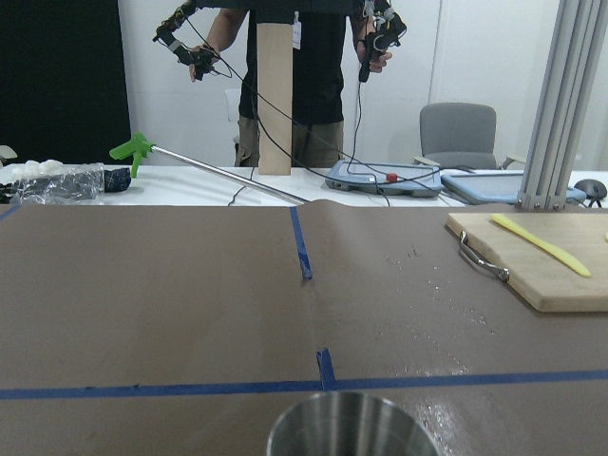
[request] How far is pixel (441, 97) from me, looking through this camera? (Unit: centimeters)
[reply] 257.6 cm.
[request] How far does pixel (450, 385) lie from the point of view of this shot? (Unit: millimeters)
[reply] 318 mm.
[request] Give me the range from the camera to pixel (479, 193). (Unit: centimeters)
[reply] 106.7 cm.
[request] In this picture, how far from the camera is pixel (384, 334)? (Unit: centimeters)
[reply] 37.5 cm.
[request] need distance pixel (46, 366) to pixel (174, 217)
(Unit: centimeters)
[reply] 32.2 cm.
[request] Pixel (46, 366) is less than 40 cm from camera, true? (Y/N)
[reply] Y.
